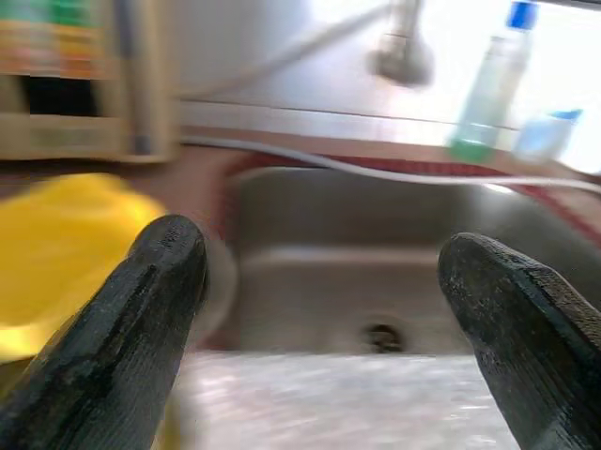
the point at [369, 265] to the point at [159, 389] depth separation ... 49 cm
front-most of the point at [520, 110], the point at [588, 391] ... the point at [588, 391]
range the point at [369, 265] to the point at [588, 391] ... 51 cm
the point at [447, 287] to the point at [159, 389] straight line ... 7 cm
